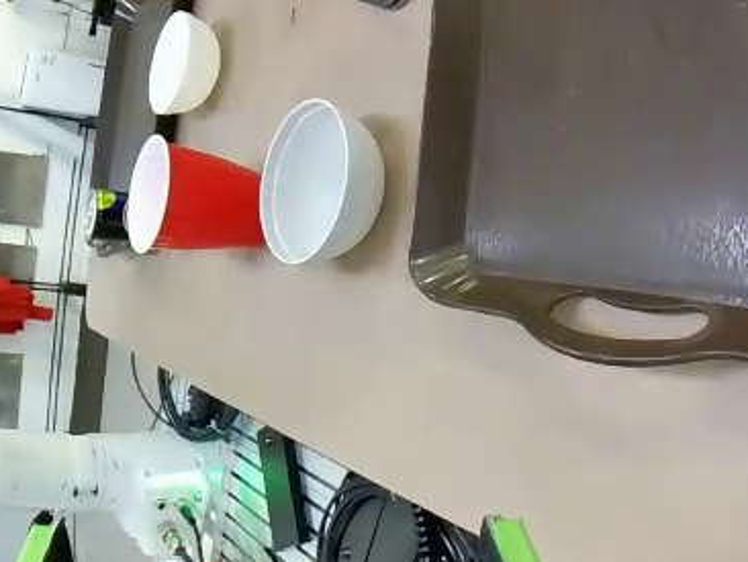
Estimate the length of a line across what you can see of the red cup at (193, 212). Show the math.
Real size ≈ 8.0 cm
Opposite edges: (190, 148), (195, 248)
Size in the image = sqrt((195 - 190)^2 + (248 - 148)^2) = 100 px
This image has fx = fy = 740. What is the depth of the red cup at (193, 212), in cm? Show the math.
Depth = focal length * real size / size in the image = 740 * 8.0 / 100 = 59.2 cm
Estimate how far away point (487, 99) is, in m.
0.397
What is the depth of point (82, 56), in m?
4.205
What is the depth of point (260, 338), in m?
0.628
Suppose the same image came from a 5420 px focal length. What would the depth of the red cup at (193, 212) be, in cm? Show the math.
Depth = focal length * real size / size in the image = 5420 * 8.0 / 100 = 433.6 cm
